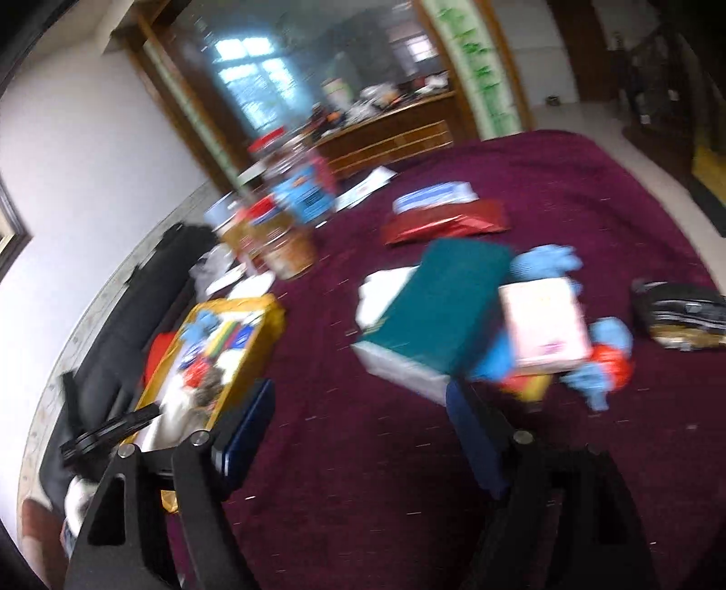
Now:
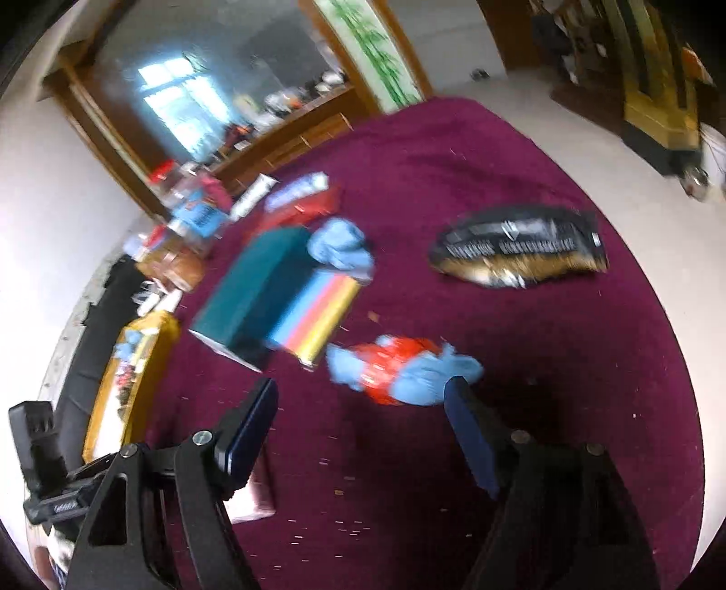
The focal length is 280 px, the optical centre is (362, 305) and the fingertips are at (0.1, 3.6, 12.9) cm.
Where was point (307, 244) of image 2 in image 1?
[516, 266]
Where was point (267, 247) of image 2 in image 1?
[467, 260]
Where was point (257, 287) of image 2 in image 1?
[476, 307]
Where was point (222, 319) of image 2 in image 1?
[428, 337]
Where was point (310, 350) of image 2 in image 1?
[536, 388]
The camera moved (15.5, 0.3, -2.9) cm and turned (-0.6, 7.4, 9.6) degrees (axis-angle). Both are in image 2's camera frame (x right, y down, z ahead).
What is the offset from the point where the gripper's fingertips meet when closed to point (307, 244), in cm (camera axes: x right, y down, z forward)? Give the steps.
In image 1: (516, 266)
Lens distortion: too large to triangulate
Estimated depth ≈ 27.5 cm
Right of the camera ≈ -5.5 cm
Down from the camera ≈ -6.2 cm
From the fingertips = (right, down, depth) - fingertips = (-5.5, -6.2, 27.5) - (0.1, 3.6, 12.9) = (-5.6, -9.8, 14.6) cm
Between the fingers? no
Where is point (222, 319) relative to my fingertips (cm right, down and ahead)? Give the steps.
In image 1: (428, 337)
Lens distortion: too large to triangulate
Estimated depth ≈ 23.5 cm
Right of the camera ≈ -13.0 cm
Down from the camera ≈ 1.3 cm
From the fingertips = (right, down, depth) - fingertips = (-13.0, 1.3, 23.5) - (0.1, 3.6, 12.9) = (-13.1, -2.3, 10.6) cm
Between the fingers? no
